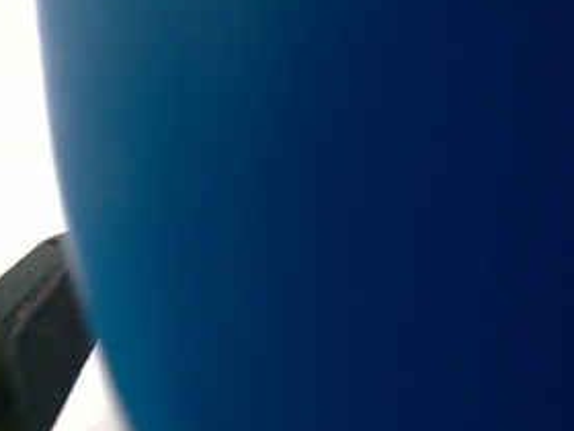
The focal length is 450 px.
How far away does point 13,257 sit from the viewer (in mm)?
175

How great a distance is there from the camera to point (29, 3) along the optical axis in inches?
10.58

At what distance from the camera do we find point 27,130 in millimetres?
212

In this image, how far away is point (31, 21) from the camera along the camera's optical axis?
25.9 cm

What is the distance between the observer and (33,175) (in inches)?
7.79

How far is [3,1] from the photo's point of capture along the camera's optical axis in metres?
0.27

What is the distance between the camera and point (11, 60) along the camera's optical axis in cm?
23.9

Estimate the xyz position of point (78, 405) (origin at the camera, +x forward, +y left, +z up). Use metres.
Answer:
(0.147, 0.072, -0.066)

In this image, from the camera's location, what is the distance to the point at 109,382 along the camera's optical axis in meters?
0.15

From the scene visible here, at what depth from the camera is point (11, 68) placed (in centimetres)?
23.5
